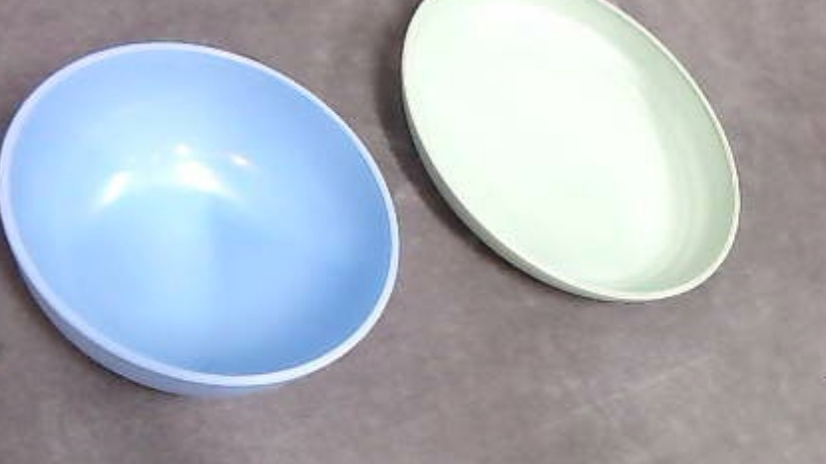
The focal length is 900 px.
Query: I'm curious how wide the blue bowl is. (in cm) Leave out the unit.
Result: 14.0
Query: What distance is the blue bowl from the camera at in cm? Leave out the unit.
Result: 36.0
Query: Please report the distance between the lens and the green plate. (in cm) Leave out the unit.
Result: 48.9
